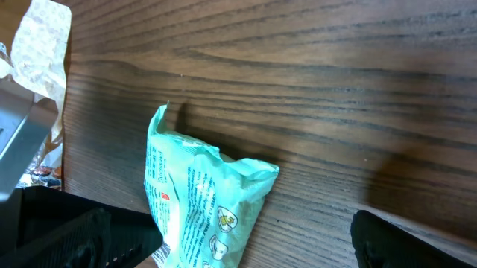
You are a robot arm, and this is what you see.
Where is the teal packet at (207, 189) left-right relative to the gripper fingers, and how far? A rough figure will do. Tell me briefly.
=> From here, 15 mm to the left.
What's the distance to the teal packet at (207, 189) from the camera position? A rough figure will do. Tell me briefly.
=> Estimated at 126 mm.
